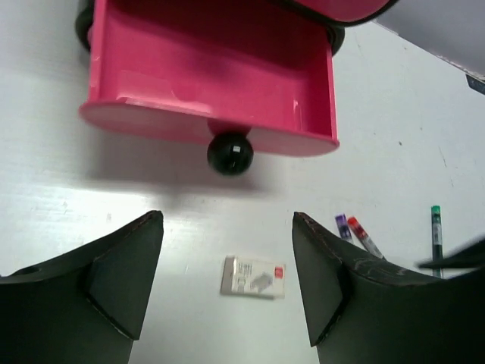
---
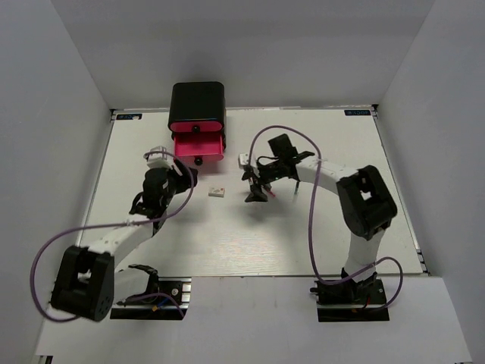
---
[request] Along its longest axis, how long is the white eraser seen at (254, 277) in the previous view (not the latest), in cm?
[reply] I'd say 5.7cm.
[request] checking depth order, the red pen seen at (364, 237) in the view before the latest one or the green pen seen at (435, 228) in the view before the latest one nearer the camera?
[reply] The red pen sits closer.
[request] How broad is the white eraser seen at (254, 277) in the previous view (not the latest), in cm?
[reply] The white eraser seen at (254, 277) in the previous view (not the latest): about 3.0cm.
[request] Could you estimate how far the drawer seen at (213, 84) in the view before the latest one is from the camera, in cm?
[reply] It's 22.0cm away.
